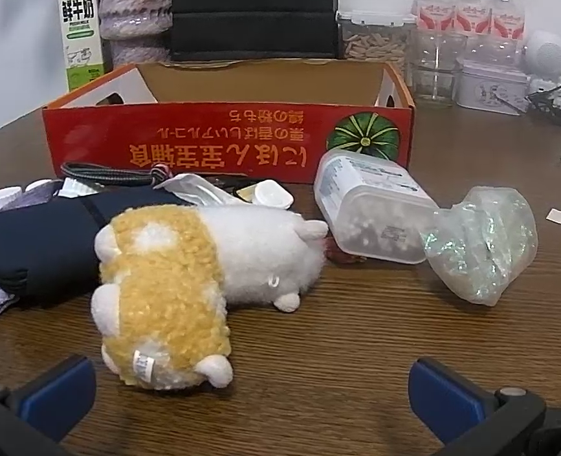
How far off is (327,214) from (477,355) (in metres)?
0.127

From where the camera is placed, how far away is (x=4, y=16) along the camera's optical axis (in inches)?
33.81

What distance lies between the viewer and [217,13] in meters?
0.694

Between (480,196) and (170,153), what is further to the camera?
(170,153)

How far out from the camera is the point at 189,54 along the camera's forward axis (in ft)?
2.394

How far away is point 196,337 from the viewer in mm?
188

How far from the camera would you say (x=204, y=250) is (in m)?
0.227

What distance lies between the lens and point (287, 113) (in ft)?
1.219

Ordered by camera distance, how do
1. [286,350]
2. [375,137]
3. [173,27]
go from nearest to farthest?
[286,350]
[375,137]
[173,27]

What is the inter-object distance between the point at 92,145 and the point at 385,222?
26.7 centimetres

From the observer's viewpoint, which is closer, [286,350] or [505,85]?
[286,350]

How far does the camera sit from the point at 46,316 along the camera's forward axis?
0.833ft

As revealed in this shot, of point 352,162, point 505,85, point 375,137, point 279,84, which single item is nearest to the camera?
point 352,162

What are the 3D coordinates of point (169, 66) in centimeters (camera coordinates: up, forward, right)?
(21.1, 59.0, -14.1)

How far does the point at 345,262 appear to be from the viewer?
30.2 cm

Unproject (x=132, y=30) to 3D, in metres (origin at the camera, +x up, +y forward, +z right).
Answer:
(0.325, 0.715, -0.237)

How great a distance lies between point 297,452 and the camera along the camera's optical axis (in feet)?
0.589

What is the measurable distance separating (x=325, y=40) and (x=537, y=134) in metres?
0.335

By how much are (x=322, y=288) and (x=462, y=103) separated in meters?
0.515

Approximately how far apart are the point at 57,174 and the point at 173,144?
128 mm

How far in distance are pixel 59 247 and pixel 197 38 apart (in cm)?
56.0

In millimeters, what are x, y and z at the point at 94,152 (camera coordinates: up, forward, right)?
(69, 403, -164)

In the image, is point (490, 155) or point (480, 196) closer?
point (480, 196)
